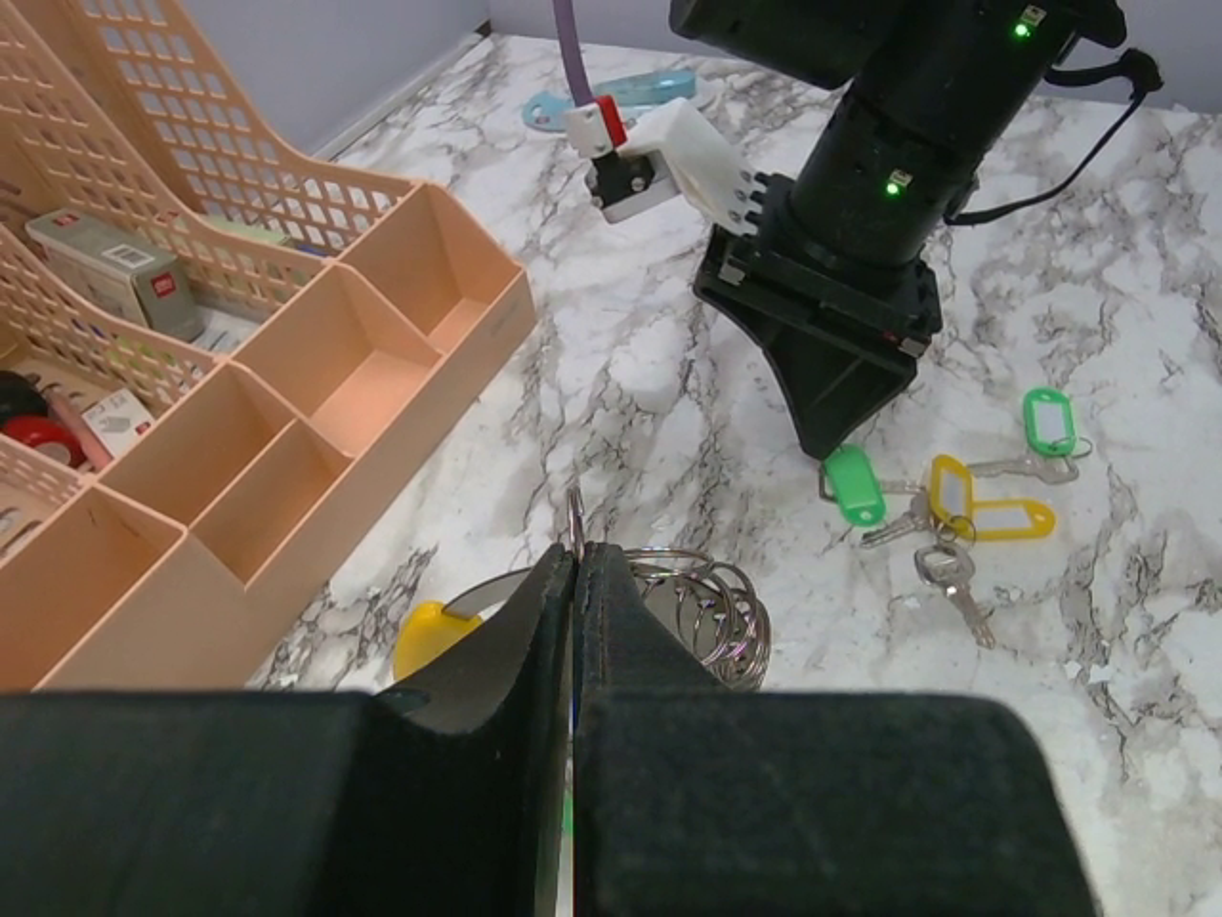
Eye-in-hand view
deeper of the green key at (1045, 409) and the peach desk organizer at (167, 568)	the green key
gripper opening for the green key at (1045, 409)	0.024 m
